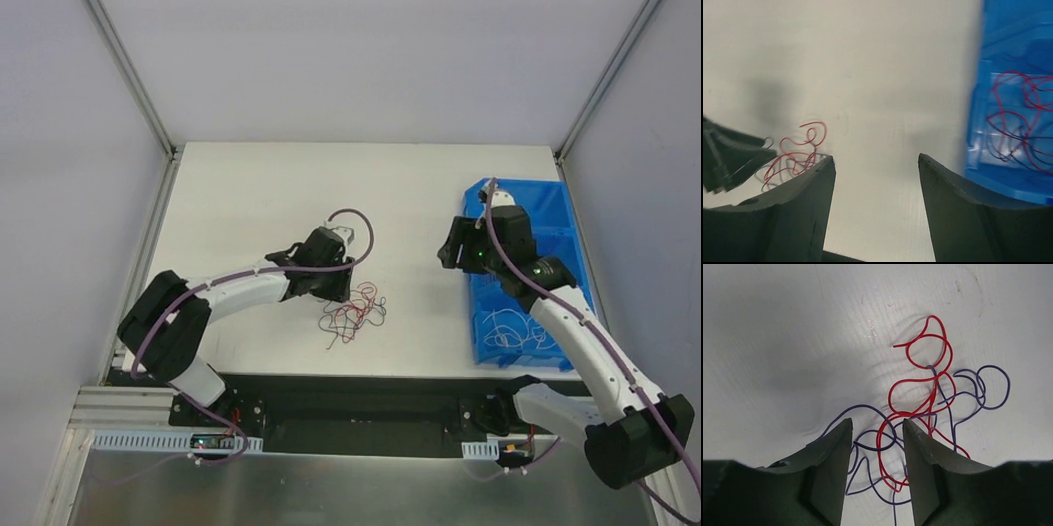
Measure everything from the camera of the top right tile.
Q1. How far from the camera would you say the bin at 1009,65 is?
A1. 25.0 cm

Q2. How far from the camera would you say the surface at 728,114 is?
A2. 42.2 cm

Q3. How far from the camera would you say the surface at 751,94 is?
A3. 40.5 cm

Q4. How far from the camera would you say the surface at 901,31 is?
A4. 32.0 cm

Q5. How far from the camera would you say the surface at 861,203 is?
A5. 34.5 cm

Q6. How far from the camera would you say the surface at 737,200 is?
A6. 42.2 cm

